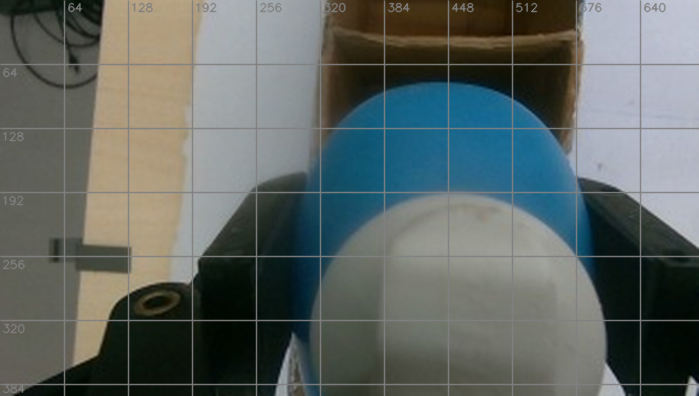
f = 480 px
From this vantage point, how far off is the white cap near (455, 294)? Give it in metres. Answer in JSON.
{"estimate_m": 0.06}
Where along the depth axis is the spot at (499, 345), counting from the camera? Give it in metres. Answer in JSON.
{"estimate_m": 0.06}
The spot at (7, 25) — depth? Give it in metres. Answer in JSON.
{"estimate_m": 1.09}
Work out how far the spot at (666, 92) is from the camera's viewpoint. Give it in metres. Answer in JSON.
{"estimate_m": 0.33}
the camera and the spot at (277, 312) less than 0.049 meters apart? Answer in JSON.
{"estimate": false}
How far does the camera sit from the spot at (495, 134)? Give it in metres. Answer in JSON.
{"estimate_m": 0.08}
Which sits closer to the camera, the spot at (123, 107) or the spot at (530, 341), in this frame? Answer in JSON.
{"estimate": "spot at (530, 341)"}
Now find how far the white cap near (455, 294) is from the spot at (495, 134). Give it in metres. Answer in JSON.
{"estimate_m": 0.03}
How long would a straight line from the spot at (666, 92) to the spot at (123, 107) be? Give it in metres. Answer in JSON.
{"estimate_m": 0.41}
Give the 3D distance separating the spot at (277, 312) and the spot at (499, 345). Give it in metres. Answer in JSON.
{"estimate_m": 0.04}
